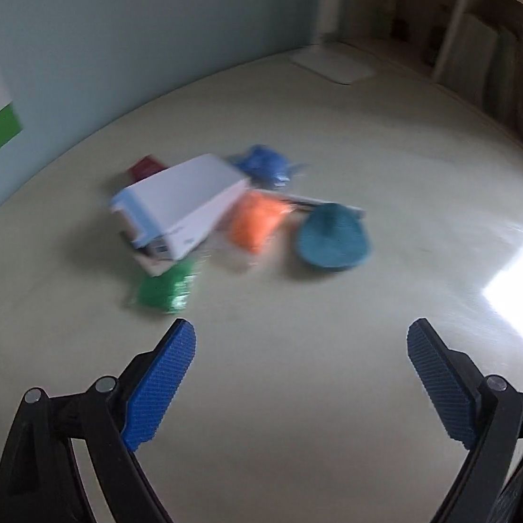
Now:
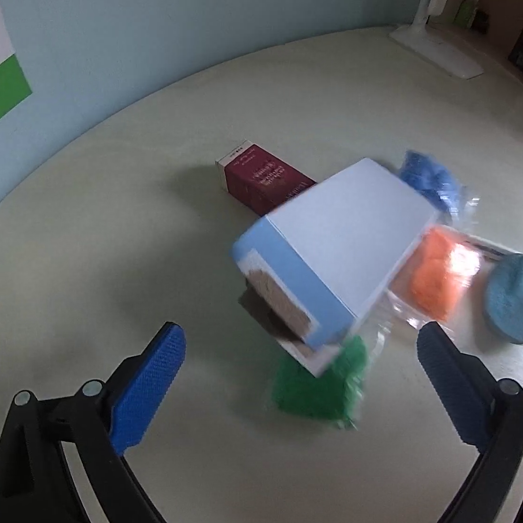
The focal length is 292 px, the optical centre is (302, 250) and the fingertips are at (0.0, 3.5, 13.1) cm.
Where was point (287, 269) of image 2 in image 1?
[135, 209]
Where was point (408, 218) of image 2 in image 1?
[219, 183]
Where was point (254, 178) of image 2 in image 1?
[142, 172]
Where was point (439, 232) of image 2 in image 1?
[252, 192]
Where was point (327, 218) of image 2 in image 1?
[166, 184]
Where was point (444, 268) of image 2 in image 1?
[251, 214]
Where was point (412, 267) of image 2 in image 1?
[230, 217]
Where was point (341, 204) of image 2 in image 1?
[177, 177]
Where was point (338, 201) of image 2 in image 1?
[175, 176]
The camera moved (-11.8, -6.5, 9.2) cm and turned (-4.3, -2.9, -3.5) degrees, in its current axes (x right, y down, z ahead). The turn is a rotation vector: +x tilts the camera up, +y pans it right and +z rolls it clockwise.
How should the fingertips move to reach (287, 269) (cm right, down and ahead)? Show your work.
Match in image 1: (135, 209)
Lens distortion: too large to triangulate
Depth by eye: about 11.9 cm
Right of the camera = (x - centre x) * depth / focal length = (287 - 302) * 11.9 / 292 = -0.6 cm
Down from the camera = (y - centre y) * depth / focal length = (269 - 250) * 11.9 / 292 = 0.8 cm
Offset = (right, down, depth) - fingertips = (-0.6, 0.8, 11.9) - (0.0, 3.5, 13.1) = (-0.6, -2.7, -1.2) cm
Would the fingertips close on that exact spot? no
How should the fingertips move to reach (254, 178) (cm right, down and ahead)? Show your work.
Match in image 1: (142, 172)
Lens distortion: too large to triangulate
Depth by eye: about 17.3 cm
Right of the camera = (x - centre x) * depth / focal length = (254 - 302) * 17.3 / 292 = -2.8 cm
Down from the camera = (y - centre y) * depth / focal length = (178 - 250) * 17.3 / 292 = -4.3 cm
Offset = (right, down, depth) - fingertips = (-2.8, -4.3, 17.3) - (0.0, 3.5, 13.1) = (-2.8, -7.8, 4.2) cm
Would the fingertips close on that exact spot? no
